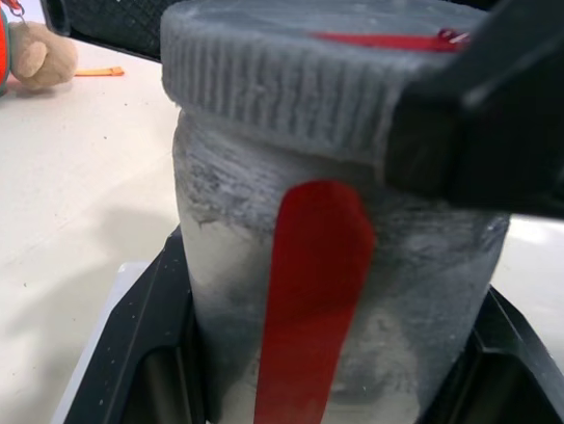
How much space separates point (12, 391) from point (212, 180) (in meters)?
0.241

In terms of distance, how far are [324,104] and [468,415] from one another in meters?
0.052

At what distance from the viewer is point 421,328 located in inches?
2.22

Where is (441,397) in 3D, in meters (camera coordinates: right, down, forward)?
(0.025, 0.029, 0.065)

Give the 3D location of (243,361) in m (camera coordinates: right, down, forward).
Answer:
(-0.005, 0.021, 0.059)

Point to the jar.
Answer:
[332, 292]

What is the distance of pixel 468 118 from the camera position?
0.150 ft

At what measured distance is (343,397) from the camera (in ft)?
0.194

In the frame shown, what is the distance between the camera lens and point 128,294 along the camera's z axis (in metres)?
0.066

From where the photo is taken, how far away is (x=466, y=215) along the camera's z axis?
55 millimetres

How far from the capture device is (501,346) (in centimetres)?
6.1

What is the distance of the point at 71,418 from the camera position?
0.052 m

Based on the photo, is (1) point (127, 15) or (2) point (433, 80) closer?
(2) point (433, 80)

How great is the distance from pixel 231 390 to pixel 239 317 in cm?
1.4

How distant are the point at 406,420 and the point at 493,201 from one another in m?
0.038

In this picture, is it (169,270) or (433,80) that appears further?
(169,270)

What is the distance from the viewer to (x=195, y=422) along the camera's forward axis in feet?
0.220
